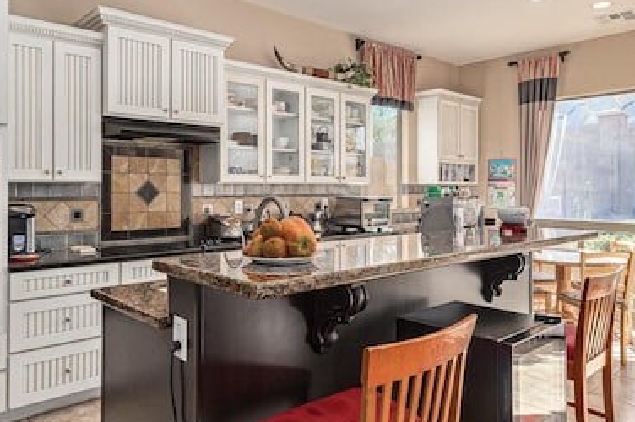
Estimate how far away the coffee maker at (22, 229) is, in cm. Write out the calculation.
Edges: (22, 202), (23, 255)
Real span ≈ 31.7 cm
Span in the image = sqrt((23 - 22)^2 + (255 - 202)^2) = 53 px
Focal length ≈ 520 px
Distance from the camera = focal length * real span / span in the image = 520 * 31.7 / 53 = 311.0 cm
